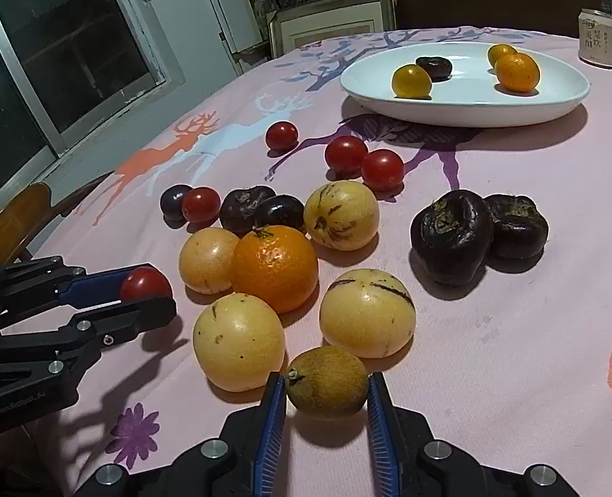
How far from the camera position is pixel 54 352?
118 millimetres

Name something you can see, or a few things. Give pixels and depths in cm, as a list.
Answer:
- small brown-green fruit [326,379]: 10.6 cm

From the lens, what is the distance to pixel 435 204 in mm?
169

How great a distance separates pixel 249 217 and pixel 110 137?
1.29m

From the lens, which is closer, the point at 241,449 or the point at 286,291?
the point at 241,449

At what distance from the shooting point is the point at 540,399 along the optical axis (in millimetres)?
104

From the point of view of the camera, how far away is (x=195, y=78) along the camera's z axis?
1415mm

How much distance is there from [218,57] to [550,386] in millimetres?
1737

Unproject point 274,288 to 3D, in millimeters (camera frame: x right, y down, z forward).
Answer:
(-15, 18, 162)

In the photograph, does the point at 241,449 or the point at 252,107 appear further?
the point at 252,107

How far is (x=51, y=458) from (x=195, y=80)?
5.207ft

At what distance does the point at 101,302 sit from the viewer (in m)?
0.18

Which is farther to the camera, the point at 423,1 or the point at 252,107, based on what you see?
the point at 423,1

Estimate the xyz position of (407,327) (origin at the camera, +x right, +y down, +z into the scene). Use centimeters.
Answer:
(4.0, 3.1, 13.4)

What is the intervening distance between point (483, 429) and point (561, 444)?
1.27 inches

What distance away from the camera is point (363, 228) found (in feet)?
0.59

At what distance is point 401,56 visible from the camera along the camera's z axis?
0.39 metres

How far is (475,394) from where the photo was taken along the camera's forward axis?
4.59 inches
